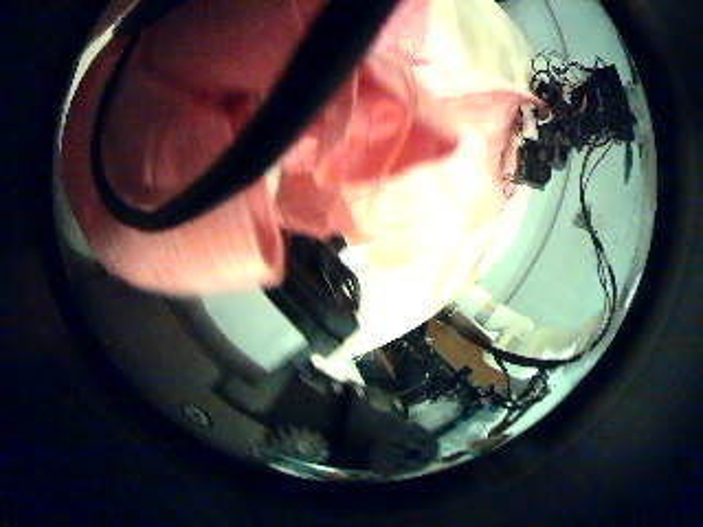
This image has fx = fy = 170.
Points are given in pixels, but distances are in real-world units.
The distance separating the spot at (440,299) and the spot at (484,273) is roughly 11 inches.
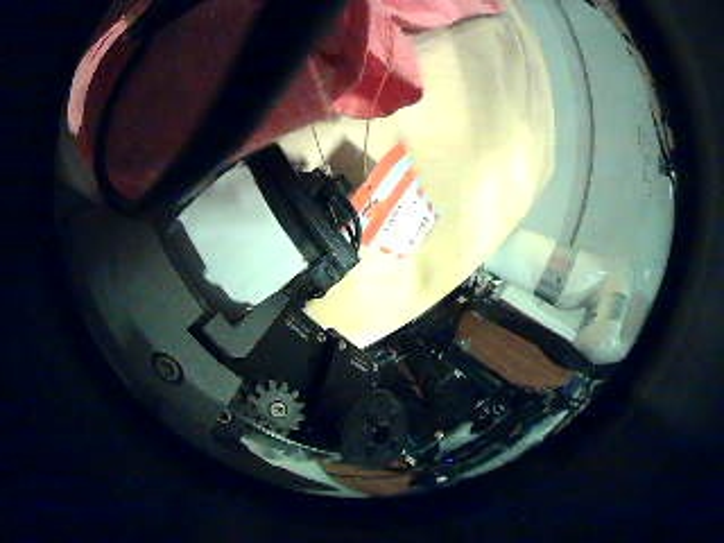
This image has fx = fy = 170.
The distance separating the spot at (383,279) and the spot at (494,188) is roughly 6 inches.
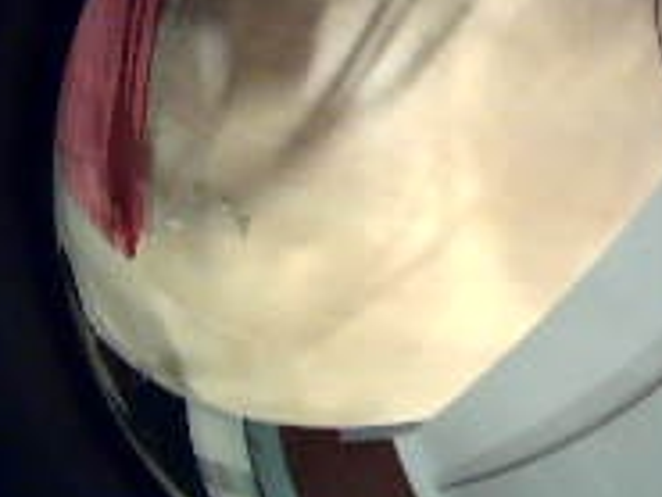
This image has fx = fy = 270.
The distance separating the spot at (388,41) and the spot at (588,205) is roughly 6 inches.
